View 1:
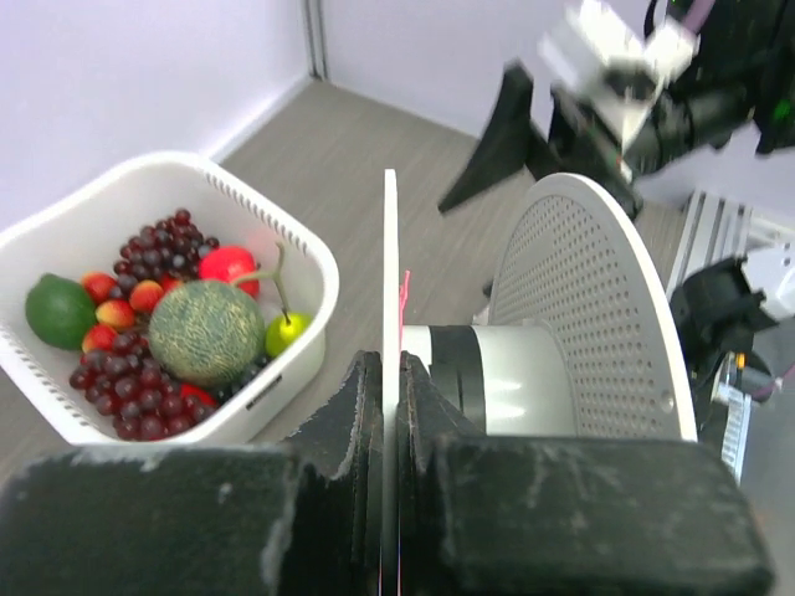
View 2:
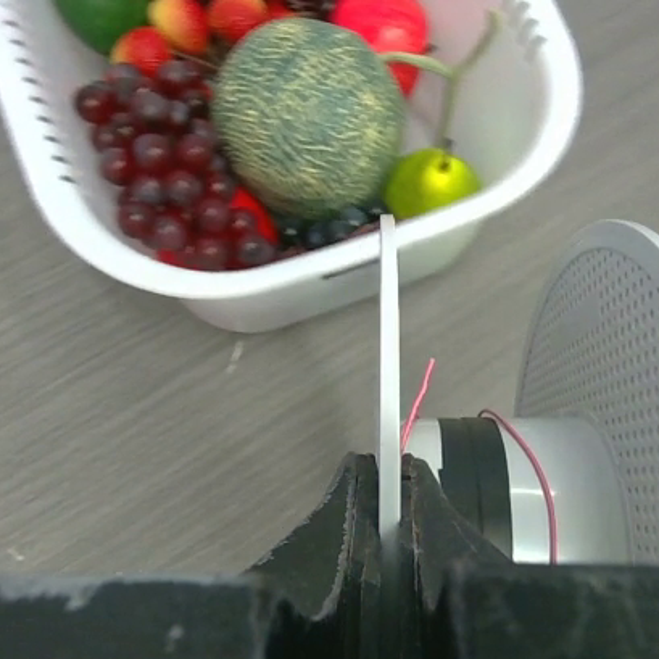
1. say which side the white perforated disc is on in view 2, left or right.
right
